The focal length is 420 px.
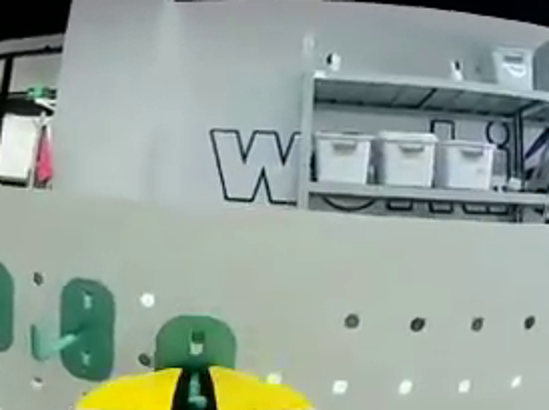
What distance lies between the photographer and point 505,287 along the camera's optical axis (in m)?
0.150

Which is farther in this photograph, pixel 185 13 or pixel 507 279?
pixel 185 13

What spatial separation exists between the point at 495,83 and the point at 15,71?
3.772 metres

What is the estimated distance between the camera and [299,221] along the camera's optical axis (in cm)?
15.5

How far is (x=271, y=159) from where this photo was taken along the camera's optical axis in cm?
262.6

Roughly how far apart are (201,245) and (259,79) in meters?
2.602

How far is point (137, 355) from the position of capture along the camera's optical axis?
157 millimetres

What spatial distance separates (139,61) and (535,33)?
2.878m

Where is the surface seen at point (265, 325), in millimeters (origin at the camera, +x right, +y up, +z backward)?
(-2, -45, -155)

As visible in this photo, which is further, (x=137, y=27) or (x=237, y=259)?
(x=137, y=27)

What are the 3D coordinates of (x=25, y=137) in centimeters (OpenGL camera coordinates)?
(-213.6, 57.5, -317.1)

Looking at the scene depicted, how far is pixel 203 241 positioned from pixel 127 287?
0.036 m

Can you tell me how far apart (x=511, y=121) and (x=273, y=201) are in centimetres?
170.0

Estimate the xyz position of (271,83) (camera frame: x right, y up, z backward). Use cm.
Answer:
(-0.5, 77.1, -262.1)

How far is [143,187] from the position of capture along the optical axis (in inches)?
99.42

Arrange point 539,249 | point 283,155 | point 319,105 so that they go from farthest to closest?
point 283,155
point 319,105
point 539,249

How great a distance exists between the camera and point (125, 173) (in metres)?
2.522

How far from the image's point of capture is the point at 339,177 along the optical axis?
208.2cm

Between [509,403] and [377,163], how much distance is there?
2033 mm

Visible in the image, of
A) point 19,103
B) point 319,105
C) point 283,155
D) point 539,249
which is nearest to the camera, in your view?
point 539,249

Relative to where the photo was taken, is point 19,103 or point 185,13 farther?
point 19,103

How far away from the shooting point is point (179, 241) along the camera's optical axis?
0.515ft

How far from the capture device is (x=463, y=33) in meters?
2.521
